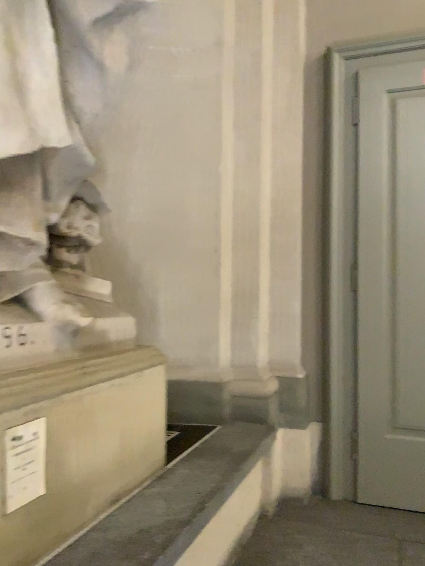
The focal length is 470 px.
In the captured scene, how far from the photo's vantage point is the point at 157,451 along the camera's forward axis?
193 cm

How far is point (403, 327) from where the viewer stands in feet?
8.73

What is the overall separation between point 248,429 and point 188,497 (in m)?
0.92

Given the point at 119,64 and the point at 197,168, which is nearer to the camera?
the point at 119,64

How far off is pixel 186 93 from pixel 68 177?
148cm

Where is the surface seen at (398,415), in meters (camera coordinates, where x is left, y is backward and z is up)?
(-1.04, -2.68, -0.76)

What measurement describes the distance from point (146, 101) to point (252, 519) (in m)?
2.36

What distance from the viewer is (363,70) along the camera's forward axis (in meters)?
2.88

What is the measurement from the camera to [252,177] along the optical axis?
114 inches

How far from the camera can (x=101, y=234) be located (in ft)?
8.71

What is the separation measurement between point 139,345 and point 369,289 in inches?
53.8

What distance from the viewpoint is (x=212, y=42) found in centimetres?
276

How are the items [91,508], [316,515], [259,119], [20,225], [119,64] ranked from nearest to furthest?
[20,225] < [119,64] < [91,508] < [316,515] < [259,119]

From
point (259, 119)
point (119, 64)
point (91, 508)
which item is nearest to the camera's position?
point (119, 64)

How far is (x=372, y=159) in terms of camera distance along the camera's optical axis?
2795 millimetres

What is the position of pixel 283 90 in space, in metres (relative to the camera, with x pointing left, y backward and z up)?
(-0.44, -2.99, 1.20)

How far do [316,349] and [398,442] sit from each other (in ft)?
2.27

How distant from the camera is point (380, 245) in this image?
9.01ft

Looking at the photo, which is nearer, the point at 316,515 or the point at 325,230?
the point at 316,515

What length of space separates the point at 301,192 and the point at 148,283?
1.15 m

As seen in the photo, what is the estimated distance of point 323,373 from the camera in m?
2.93

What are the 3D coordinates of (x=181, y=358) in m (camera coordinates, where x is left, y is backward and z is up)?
(0.18, -2.70, -0.44)

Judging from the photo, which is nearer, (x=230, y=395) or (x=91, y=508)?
(x=91, y=508)
